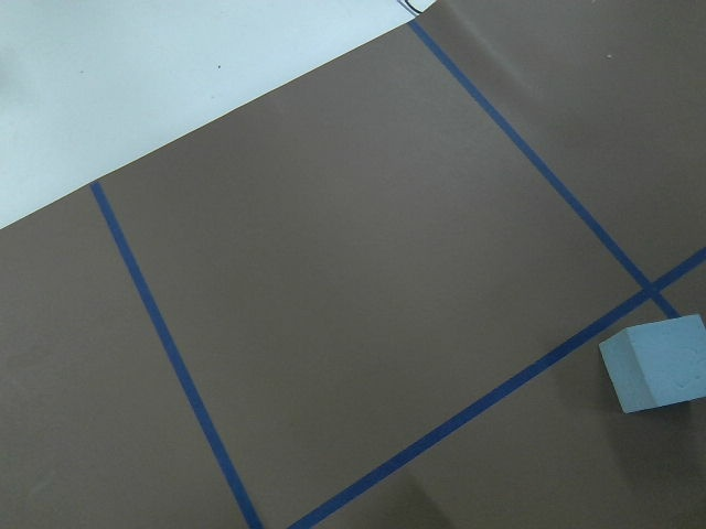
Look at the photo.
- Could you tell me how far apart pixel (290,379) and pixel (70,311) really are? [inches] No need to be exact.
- 9 in
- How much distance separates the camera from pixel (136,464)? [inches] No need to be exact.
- About 17 in.
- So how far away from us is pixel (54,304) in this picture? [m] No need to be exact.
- Roughly 0.49 m from the viewpoint.
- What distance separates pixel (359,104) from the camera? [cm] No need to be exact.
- It's 56 cm away.
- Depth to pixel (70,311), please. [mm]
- Roughly 483 mm from the viewpoint.
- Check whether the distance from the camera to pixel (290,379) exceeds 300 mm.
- yes
